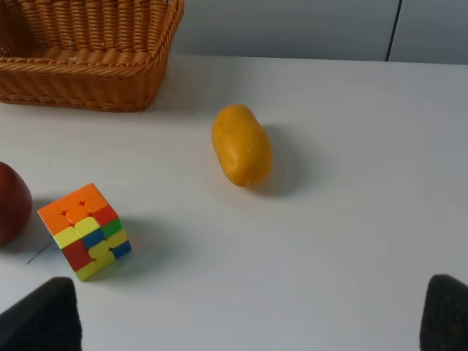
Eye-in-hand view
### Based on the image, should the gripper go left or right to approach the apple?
left

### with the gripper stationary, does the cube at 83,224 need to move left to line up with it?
no

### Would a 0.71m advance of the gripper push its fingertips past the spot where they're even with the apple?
yes

